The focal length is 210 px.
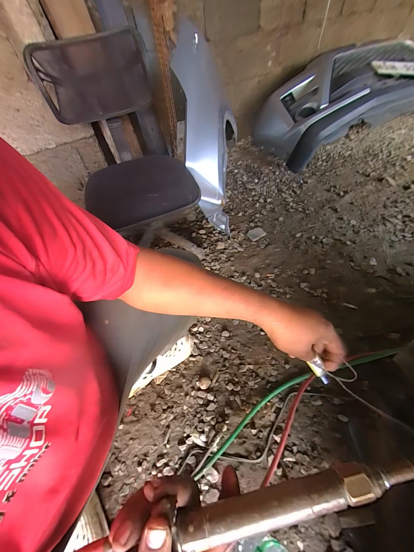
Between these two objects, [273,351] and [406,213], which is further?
[406,213]

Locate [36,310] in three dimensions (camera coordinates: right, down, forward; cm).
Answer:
(-15.0, 3.0, 18.7)

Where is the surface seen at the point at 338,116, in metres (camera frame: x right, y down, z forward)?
(0.850, -1.026, 1.369)

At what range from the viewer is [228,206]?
1.285 m

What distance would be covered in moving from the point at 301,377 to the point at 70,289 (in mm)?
725

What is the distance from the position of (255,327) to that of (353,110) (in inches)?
61.04

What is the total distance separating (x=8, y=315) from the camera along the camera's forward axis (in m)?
0.159

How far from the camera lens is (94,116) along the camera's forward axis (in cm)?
82.5

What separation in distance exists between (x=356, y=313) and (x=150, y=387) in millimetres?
810

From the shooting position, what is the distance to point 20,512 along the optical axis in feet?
0.664

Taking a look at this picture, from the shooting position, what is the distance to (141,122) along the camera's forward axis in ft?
3.312

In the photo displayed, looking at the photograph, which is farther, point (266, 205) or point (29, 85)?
point (266, 205)

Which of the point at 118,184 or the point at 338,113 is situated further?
the point at 338,113

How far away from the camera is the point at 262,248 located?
1064 mm

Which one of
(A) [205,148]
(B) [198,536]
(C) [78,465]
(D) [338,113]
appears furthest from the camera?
(A) [205,148]

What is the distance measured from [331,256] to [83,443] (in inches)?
43.32

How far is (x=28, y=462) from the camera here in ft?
0.653

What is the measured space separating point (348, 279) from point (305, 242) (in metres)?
0.267

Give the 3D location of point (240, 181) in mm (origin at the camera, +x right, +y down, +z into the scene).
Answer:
(233, -647, 1456)

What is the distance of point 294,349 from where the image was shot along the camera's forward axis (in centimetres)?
31.5

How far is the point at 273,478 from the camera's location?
0.563 metres

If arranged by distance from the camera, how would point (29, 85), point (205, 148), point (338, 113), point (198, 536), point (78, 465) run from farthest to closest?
point (205, 148) → point (338, 113) → point (29, 85) → point (78, 465) → point (198, 536)

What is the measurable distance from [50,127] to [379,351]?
4.925ft
